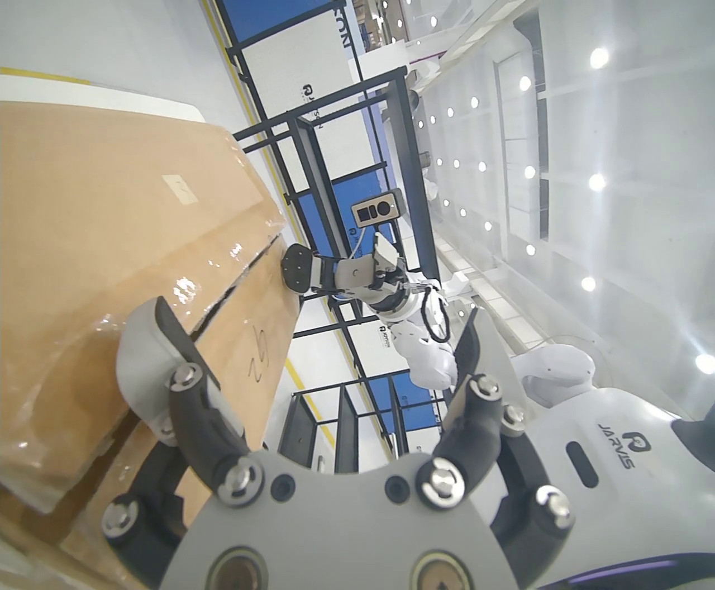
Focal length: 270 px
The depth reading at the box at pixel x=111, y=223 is 0.11 m.
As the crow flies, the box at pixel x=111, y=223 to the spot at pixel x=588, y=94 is 4.98 m.
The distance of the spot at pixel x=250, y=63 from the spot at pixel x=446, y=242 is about 4.76 m.
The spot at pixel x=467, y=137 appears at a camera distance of 4.75 m.
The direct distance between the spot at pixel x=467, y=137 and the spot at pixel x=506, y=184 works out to 1.14 m.
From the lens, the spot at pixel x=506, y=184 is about 4.48 m away.
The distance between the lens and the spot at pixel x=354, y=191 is 2.91 m.
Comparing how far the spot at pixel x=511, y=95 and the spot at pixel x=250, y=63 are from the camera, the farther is the spot at pixel x=511, y=95.
